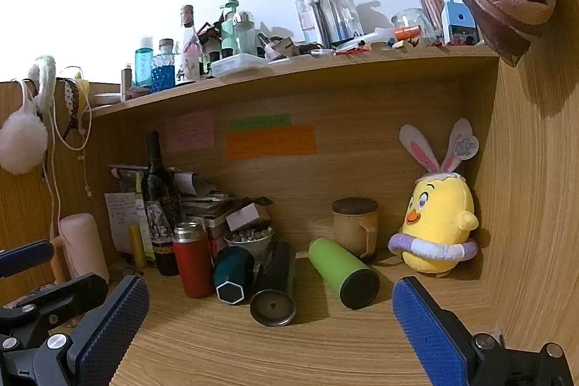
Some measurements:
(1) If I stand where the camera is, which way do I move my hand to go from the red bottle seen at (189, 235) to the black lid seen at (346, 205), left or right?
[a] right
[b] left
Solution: [a] right
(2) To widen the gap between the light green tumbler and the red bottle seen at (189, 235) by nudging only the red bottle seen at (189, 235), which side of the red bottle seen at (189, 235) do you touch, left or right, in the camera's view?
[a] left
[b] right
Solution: [b] right
